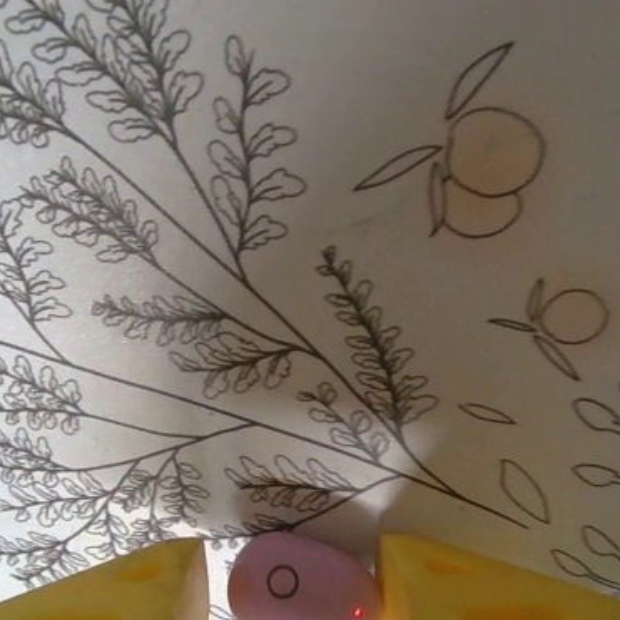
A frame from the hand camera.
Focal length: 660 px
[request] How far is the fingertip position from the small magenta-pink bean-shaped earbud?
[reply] 0.5 cm
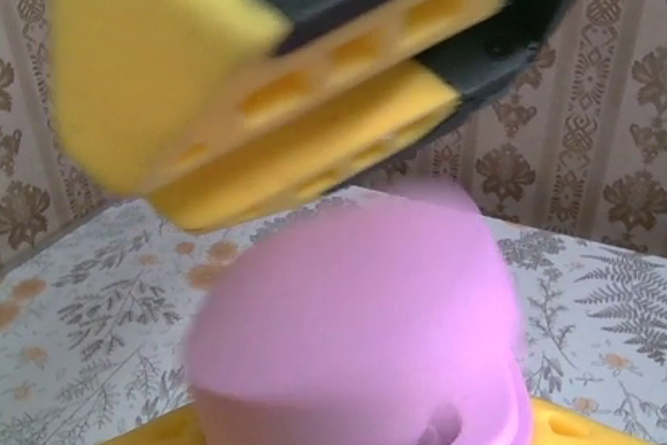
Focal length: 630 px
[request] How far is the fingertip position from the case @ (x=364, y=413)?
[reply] 3.3 cm
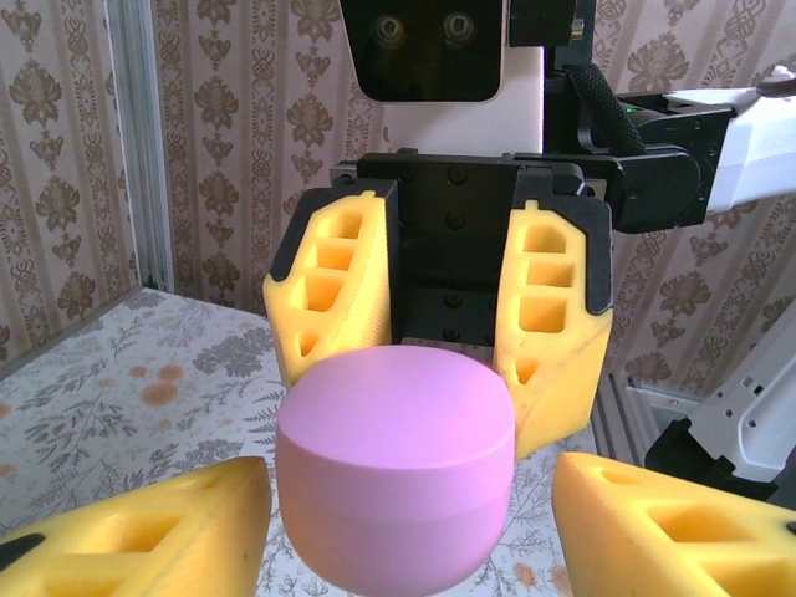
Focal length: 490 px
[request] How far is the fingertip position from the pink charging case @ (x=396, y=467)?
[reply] 3.4 cm
